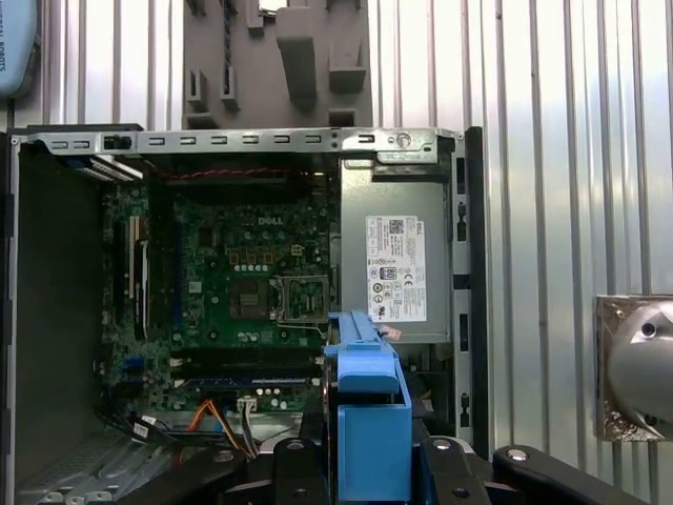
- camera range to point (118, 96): 0.471 m
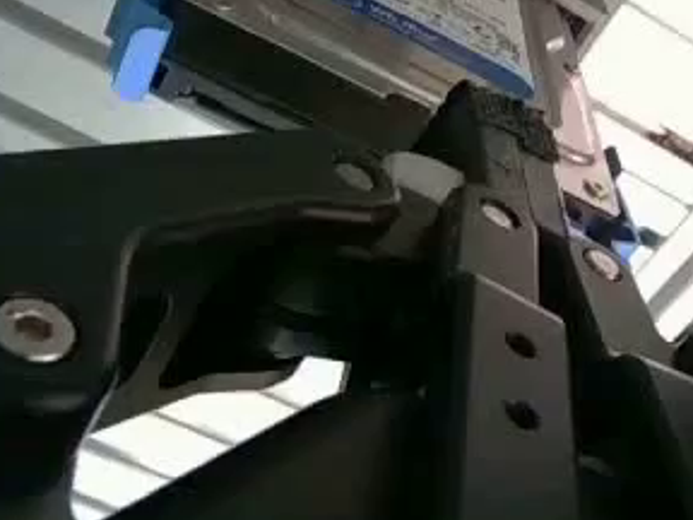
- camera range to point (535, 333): 0.097 m
